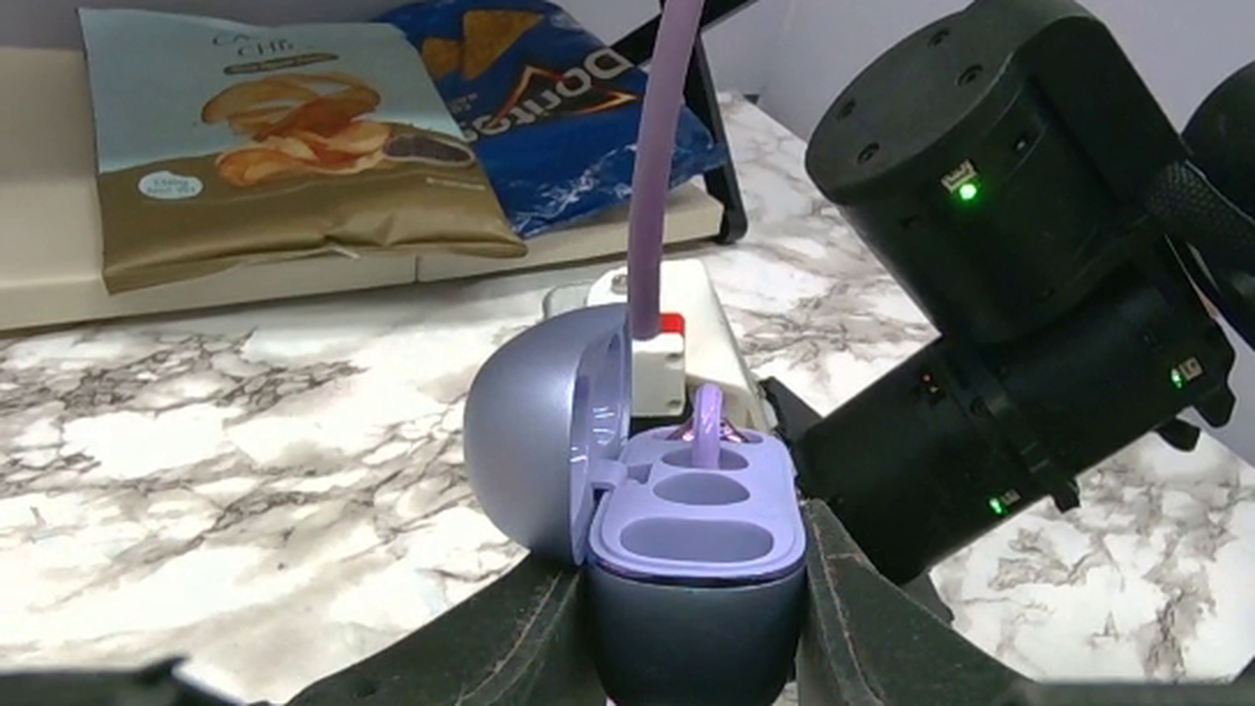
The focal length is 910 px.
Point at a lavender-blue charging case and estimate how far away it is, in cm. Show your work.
Pixel: (688, 550)
Edge pixels: (533, 328), (778, 692)
Apparent span = sqrt((778 - 533)^2 + (692 - 328)^2) = 439 px
Actual span ≈ 5.4 cm
Distance = focal length * actual span / apparent span = 910 * 5.4 / 439 = 11.2 cm
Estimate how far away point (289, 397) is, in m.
0.418
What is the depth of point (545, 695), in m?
0.092
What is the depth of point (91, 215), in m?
0.428
